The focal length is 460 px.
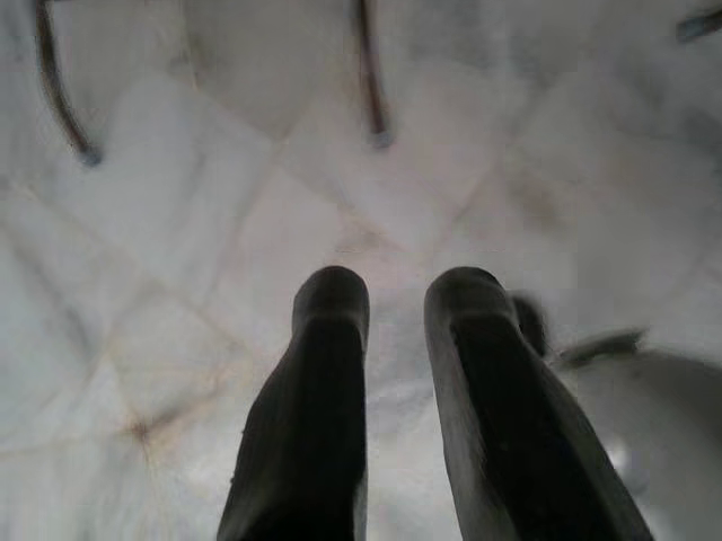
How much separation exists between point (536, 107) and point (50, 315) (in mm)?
783

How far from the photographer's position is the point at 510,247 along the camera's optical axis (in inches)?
23.11

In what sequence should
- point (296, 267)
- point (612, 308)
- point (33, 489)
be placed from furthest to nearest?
point (33, 489)
point (296, 267)
point (612, 308)

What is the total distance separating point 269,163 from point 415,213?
22.2cm

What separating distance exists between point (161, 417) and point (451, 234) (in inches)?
20.00

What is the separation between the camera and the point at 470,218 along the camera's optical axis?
59.6 cm

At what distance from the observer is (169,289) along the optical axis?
2.251 ft

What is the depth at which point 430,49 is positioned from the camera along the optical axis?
60.4 centimetres

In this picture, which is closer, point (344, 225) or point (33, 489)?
point (344, 225)

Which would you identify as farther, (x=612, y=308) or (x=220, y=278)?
(x=220, y=278)

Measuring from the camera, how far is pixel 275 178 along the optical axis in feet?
2.140

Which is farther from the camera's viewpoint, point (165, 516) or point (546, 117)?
point (165, 516)

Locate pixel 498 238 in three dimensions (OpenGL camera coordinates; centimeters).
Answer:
(17.1, 4.1, -59.0)

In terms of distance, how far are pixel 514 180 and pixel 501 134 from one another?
0.063 metres

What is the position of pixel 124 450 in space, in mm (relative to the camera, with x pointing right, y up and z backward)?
(-372, -279, -706)

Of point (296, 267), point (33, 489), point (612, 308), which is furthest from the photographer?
point (33, 489)

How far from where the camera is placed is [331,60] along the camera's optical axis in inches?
24.80

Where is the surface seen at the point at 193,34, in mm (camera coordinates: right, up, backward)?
(-255, 351, -679)

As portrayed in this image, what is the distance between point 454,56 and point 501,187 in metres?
0.184

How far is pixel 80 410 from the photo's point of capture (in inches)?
28.40

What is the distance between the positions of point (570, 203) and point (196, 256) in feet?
1.707

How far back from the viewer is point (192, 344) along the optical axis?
681 mm

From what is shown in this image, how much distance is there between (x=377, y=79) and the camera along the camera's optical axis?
2.010 feet
